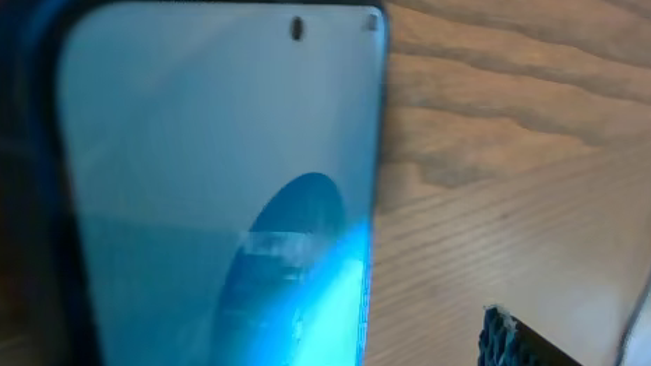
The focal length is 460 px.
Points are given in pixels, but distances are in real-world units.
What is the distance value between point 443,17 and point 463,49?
0.039 feet

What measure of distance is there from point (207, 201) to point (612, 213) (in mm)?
220

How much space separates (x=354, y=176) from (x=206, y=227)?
1.27 inches

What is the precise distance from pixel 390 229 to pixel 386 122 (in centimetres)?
3.1

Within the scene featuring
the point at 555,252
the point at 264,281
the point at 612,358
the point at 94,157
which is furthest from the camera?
the point at 612,358

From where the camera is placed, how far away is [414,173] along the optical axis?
0.123 metres

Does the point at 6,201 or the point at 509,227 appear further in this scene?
the point at 509,227

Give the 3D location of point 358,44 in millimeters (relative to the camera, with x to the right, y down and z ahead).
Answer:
(6, -25, 83)

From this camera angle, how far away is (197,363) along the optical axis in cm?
7.6

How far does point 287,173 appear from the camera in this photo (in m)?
0.079

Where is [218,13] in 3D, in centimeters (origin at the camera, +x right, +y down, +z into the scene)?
(-1.5, -2.4, 6.4)

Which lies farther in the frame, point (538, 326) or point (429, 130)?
point (538, 326)

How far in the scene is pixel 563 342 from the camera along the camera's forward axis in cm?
24.0

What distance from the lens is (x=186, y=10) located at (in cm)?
6.1

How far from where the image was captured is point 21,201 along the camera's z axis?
0.226 feet

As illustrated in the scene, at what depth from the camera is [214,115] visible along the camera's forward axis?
6.7cm

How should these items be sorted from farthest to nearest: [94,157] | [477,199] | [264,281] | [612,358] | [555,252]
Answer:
1. [612,358]
2. [555,252]
3. [477,199]
4. [264,281]
5. [94,157]

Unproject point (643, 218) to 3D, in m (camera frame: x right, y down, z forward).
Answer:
(0.181, 0.020, 0.251)

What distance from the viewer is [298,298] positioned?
3.47 inches

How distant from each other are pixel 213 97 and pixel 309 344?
5.5cm

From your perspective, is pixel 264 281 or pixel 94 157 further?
pixel 264 281

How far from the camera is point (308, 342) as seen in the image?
9.4 centimetres
